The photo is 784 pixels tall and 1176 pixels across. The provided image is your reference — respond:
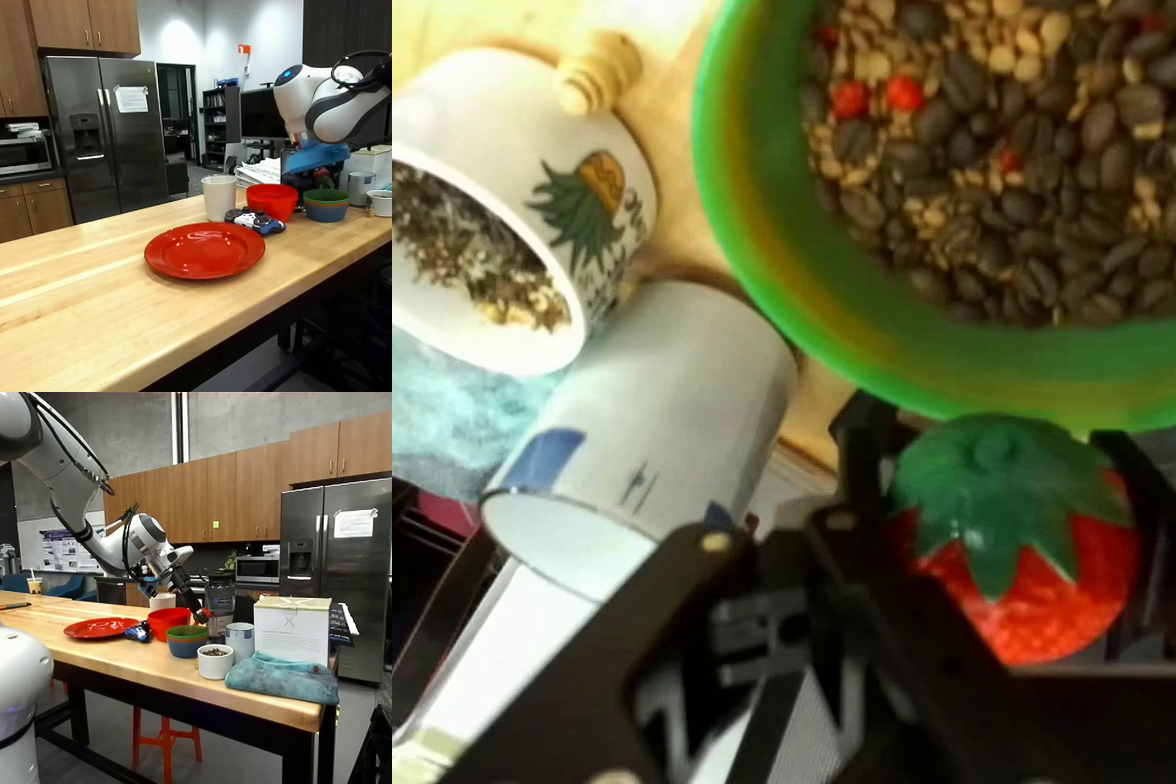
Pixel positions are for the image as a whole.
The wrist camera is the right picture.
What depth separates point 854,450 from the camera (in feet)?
0.494

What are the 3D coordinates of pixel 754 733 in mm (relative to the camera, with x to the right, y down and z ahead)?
(-7, 88, 207)

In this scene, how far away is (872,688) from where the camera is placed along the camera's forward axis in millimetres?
100

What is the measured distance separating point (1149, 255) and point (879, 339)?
0.203ft

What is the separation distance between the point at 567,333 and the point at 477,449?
16.8 cm

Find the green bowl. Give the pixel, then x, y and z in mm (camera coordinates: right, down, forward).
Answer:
(1071, 369), at (66, -5, 179)

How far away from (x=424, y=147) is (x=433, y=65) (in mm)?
52

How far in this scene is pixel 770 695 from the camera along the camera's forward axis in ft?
0.692

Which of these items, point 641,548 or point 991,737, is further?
point 641,548

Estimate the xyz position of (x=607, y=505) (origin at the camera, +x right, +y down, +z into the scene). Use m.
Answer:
(-0.046, 0.030, 0.214)

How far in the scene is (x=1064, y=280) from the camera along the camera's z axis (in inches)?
6.96

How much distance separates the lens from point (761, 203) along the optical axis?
17.3cm

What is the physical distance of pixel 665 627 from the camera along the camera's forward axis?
9.8 cm

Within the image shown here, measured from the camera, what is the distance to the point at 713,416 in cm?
24.3

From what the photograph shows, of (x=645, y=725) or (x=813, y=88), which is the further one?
(x=813, y=88)

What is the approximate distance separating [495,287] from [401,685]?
0.509 meters

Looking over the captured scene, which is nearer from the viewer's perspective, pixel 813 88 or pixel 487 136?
pixel 813 88

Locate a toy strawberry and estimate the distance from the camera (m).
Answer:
(1018, 543), 0.127 m

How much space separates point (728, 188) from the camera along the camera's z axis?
0.163m
